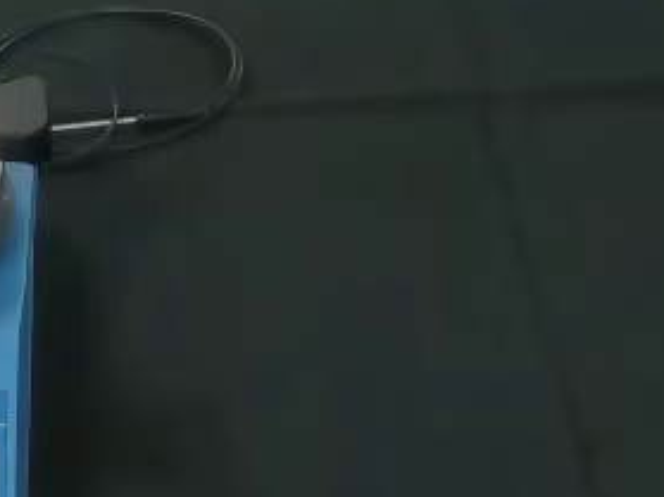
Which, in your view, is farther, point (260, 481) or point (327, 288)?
point (327, 288)

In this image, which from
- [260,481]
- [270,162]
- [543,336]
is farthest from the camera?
[270,162]

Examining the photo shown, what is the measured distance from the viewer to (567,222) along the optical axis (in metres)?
0.730

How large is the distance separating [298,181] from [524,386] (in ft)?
0.555

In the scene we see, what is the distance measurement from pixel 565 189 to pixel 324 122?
0.436 feet

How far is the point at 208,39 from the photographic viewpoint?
2.749ft

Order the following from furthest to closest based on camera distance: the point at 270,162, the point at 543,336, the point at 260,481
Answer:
the point at 270,162 > the point at 543,336 > the point at 260,481

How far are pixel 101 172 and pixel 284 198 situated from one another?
0.320 feet

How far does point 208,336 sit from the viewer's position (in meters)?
0.669

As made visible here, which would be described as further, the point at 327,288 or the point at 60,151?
the point at 60,151

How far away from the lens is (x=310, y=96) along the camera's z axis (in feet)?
2.627

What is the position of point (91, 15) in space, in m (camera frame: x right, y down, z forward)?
(-0.143, -0.139, 0.851)

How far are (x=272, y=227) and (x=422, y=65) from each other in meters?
0.159

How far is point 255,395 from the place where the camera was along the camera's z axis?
25.40 inches

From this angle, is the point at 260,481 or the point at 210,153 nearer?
the point at 260,481

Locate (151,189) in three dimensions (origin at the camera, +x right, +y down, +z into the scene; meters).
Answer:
(-0.093, -0.030, 0.741)

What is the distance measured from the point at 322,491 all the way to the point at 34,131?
19.1cm

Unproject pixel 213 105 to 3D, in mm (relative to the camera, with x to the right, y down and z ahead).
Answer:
(-65, -78, 789)

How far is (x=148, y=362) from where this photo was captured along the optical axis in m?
0.657

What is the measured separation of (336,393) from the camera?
25.44 inches

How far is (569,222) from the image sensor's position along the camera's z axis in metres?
0.730

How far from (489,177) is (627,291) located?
10.0cm

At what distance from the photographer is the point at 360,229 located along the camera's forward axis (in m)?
0.723
